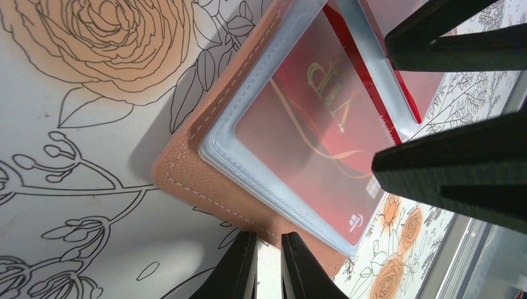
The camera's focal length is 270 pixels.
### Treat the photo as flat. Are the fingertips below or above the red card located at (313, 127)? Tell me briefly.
In the photo, the fingertips are below the red card located at (313, 127).

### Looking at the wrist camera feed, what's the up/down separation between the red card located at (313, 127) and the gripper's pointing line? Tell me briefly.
That's 3.9 cm up, gripper frame.

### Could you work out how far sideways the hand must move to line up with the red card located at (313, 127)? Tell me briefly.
Around 1.5 cm right.

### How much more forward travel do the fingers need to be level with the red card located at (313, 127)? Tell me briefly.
Approximately 1.5 cm.

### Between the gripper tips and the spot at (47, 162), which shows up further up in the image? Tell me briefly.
In the image, the spot at (47, 162) appears further up.

